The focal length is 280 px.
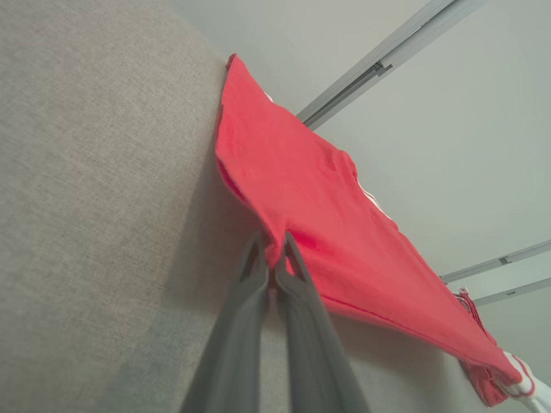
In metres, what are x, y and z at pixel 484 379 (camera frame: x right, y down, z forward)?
(0.325, 0.270, 0.434)

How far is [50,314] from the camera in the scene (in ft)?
0.350

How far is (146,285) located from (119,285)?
1.3 centimetres

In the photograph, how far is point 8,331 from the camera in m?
0.096

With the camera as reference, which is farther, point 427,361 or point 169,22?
point 427,361

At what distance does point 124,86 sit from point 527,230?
1.307m

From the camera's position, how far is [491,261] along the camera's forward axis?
44.76 inches

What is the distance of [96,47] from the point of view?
0.179 meters

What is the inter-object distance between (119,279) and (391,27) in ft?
2.205

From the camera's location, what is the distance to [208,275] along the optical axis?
164mm

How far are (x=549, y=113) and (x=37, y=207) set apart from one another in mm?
1007

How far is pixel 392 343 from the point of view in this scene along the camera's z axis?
28.7cm

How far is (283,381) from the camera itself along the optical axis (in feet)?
0.570

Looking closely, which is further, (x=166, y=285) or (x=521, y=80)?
(x=521, y=80)

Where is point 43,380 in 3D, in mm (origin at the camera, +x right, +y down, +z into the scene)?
(-82, 62, 98)

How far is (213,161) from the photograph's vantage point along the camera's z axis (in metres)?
0.210

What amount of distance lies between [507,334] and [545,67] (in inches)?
34.87

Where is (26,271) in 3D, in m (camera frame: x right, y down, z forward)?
(-0.095, 0.025, 0.106)

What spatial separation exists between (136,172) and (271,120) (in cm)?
16.9

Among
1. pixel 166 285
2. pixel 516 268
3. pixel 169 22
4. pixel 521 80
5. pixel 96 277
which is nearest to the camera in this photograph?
pixel 96 277

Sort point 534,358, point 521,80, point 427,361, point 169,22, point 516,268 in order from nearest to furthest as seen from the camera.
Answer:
point 169,22, point 427,361, point 521,80, point 534,358, point 516,268

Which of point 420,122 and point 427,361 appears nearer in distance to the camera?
point 427,361

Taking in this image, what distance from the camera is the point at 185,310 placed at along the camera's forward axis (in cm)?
14.6
